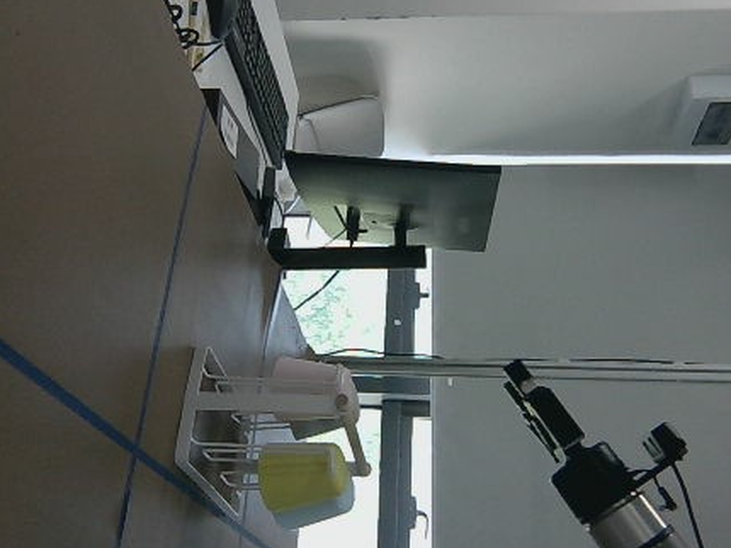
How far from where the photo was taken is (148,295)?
0.691 m

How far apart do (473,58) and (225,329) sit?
1946mm

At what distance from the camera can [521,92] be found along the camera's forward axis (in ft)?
9.067

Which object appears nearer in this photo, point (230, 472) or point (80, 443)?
point (80, 443)

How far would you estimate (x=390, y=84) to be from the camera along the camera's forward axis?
2727 mm

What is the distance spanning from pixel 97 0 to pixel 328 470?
1.767 ft

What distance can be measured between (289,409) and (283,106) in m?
0.826

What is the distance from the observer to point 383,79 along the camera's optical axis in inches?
106.62

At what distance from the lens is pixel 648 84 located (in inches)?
106.07

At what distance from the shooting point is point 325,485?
0.879m

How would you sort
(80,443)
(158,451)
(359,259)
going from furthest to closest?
(359,259) > (158,451) > (80,443)

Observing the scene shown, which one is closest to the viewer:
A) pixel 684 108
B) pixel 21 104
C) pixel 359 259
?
pixel 21 104

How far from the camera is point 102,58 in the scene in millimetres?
618

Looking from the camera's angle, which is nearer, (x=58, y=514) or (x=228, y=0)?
(x=58, y=514)

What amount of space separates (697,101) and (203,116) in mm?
2298

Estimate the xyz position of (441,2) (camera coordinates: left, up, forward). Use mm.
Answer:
(-232, 835, 2426)

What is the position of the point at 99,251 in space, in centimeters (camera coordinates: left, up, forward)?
(20.6, 1.8, 60.5)

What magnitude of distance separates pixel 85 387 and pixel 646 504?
0.725m

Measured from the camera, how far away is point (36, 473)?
517 millimetres

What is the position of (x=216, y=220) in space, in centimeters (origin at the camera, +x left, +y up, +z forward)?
(16.4, 5.9, 86.4)

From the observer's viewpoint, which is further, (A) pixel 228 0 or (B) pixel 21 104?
(A) pixel 228 0

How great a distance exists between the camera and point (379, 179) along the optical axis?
1.187 m

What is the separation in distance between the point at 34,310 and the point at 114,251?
4.73 inches
